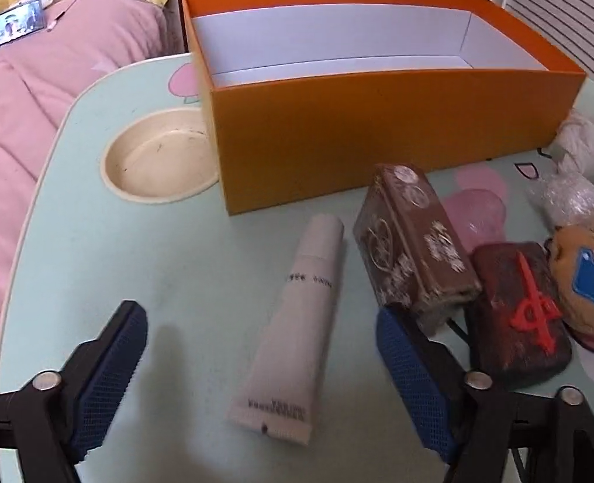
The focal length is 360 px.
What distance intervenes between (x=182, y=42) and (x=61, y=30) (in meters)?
0.353

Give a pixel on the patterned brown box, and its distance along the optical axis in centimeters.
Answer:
[414,242], 11.3 centimeters

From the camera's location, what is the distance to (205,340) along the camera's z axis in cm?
13.2

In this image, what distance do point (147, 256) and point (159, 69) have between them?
16.7cm

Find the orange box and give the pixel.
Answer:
(379, 137)

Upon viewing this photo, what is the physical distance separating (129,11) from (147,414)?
2.116 feet

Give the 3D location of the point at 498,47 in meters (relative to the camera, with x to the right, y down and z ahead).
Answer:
(0.168, -0.150, 0.225)

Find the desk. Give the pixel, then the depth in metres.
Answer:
(174,289), 0.142 metres

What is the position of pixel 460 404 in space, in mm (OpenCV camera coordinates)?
(38, 37, 70)

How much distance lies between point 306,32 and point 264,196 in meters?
0.138

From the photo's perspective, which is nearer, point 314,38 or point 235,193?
point 235,193

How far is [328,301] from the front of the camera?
0.431 feet

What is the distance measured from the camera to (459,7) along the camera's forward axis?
22.7cm

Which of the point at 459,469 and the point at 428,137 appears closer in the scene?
the point at 459,469

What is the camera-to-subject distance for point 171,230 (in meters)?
0.158

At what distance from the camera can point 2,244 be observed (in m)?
0.229

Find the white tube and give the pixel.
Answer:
[297,324]

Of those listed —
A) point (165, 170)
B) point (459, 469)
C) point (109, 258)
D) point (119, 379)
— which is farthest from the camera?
point (165, 170)

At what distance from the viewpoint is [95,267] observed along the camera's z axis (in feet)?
0.472

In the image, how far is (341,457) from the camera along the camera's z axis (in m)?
0.110

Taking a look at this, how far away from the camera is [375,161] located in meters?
0.161
